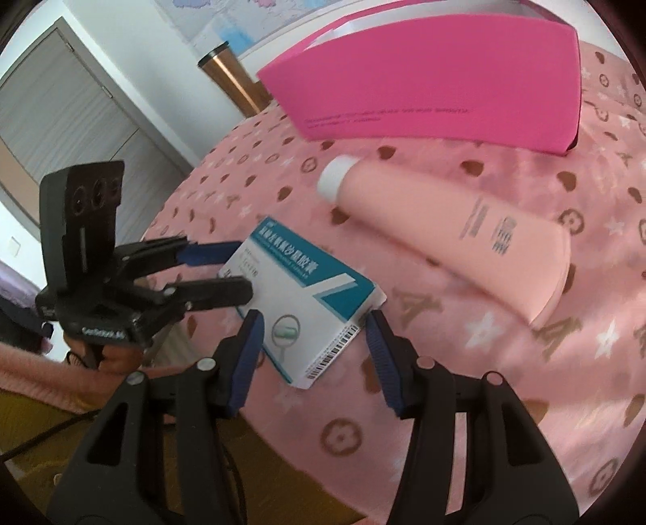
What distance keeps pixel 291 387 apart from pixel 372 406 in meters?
0.048

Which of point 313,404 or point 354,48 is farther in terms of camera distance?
point 354,48

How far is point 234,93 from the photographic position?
0.452 metres

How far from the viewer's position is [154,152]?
1124 mm

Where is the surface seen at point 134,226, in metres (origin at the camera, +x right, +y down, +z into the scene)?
(-1.016, -0.153, 1.145)

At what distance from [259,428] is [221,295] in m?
0.085

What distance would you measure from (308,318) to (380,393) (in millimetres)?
52

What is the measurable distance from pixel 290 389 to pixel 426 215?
12.1cm

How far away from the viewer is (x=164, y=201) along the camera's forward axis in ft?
4.145

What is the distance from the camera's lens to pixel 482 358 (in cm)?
8.5

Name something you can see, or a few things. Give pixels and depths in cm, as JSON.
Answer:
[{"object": "metal flask", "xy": [230, 77], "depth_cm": 41.8}]

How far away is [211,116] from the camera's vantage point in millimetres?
893

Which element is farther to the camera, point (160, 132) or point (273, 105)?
point (160, 132)

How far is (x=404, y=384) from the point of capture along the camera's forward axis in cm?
6.7

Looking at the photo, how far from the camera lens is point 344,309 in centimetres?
11.5

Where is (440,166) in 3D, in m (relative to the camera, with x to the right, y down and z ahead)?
(0.095, -0.065, 0.161)

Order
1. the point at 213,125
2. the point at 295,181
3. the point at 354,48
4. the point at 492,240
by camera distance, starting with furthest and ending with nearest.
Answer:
the point at 213,125
the point at 295,181
the point at 354,48
the point at 492,240

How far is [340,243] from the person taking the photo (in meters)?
0.167
